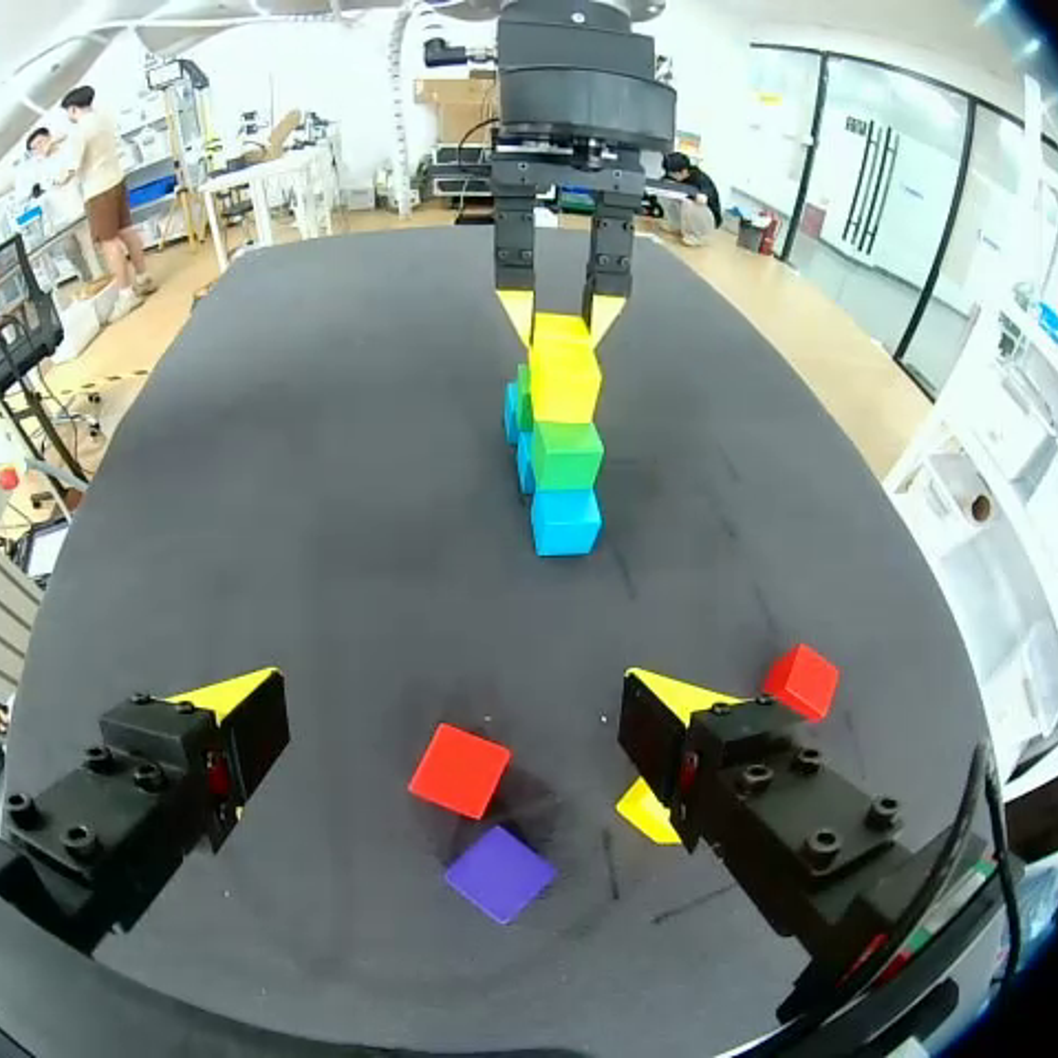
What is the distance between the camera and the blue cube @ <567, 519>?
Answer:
23.5 centimetres
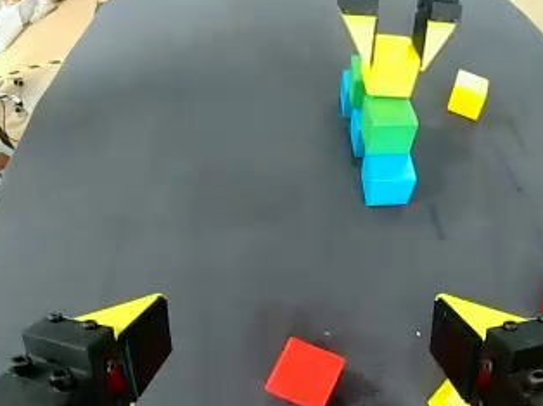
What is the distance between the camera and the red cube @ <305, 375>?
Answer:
15.7 centimetres
